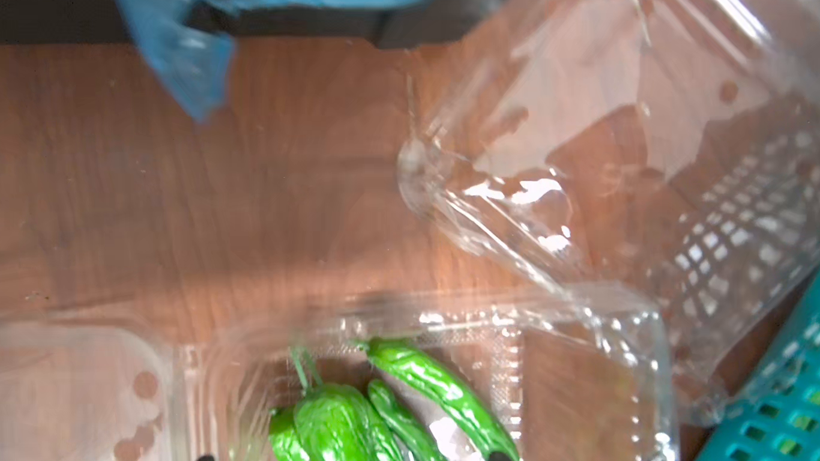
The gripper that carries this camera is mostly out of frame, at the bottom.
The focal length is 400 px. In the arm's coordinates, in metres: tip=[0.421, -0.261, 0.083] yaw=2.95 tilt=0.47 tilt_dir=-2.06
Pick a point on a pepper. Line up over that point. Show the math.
Pepper: pixel (394, 355)
Where the gripper would land: (339, 380)
Offset right in the picture ≈ 0.020 m
Offset up in the picture ≈ 0.007 m
Picture right, in the arm's axes = (cos(yaw), sin(yaw)) = (cos(2.95), sin(2.95)) = (-0.982, 0.190)
Picture up, in the arm's axes = (-sin(yaw), cos(yaw)) = (-0.190, -0.982)
Move = offset right * picture right + offset up * picture up = 0.020 * (-0.982, 0.190) + 0.007 * (-0.190, -0.982) = (-0.021, -0.003) m
Goal = tip + move = (0.421, -0.261) + (-0.021, -0.003) = (0.400, -0.264) m
Length of the move = sqrt((-0.021)^2 + (-0.003)^2) = 0.021 m
Lined up already (within 0.02 m)? 0.021 >= 0.02, so no
